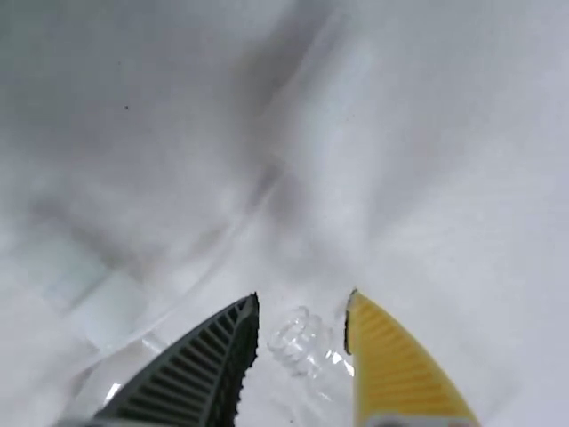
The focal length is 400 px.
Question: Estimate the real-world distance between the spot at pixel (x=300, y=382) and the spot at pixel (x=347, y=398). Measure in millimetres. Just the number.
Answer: 25

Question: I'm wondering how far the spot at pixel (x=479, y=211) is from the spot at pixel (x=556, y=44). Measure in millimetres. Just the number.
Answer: 58

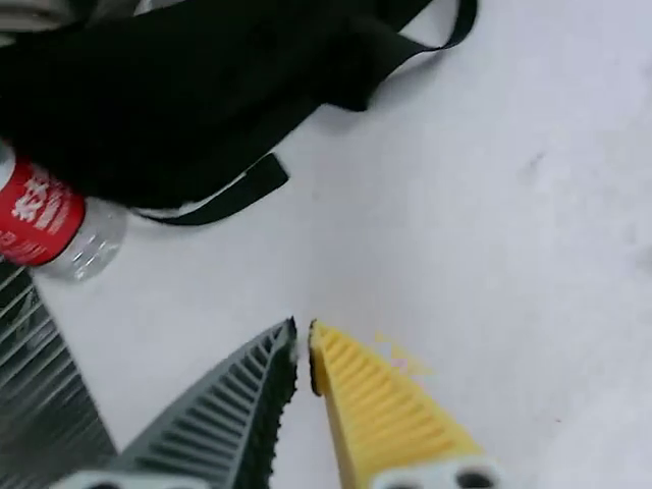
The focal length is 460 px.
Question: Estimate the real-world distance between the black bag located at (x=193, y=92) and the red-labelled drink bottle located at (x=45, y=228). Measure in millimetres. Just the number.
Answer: 125

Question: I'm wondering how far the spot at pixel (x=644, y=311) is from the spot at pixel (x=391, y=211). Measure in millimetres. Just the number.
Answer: 124

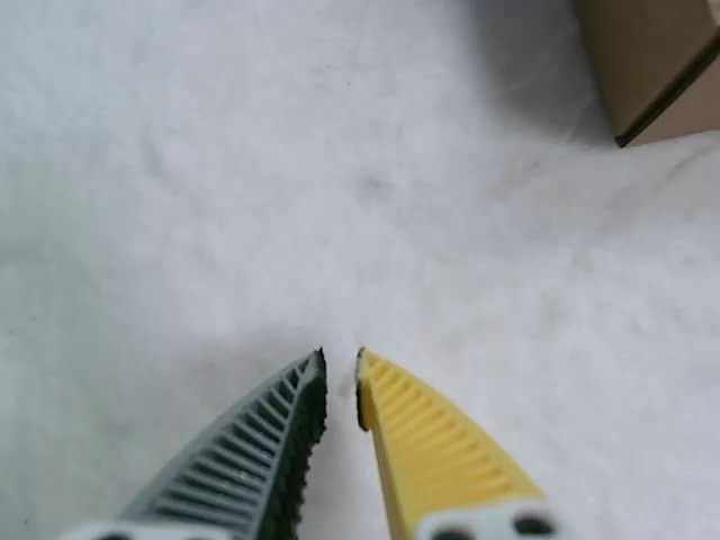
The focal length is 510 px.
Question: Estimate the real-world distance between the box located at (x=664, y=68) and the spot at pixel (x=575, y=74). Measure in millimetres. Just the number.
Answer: 48

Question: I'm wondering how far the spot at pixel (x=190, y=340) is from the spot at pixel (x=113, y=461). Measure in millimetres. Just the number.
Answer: 41

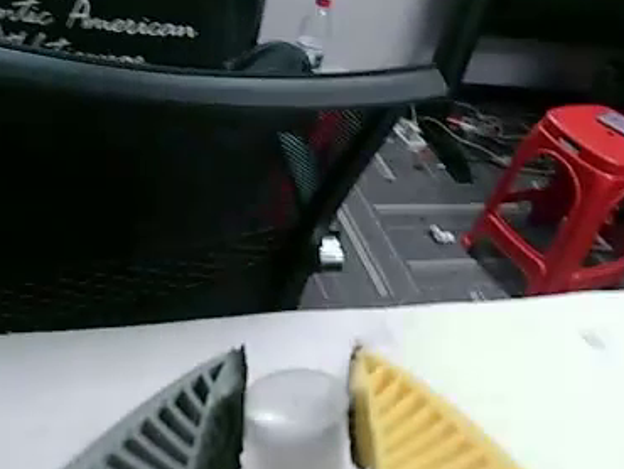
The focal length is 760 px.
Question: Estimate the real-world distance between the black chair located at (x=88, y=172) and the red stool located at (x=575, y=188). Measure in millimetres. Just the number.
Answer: 1398

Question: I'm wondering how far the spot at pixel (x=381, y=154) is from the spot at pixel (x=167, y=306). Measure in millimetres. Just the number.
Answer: 1542

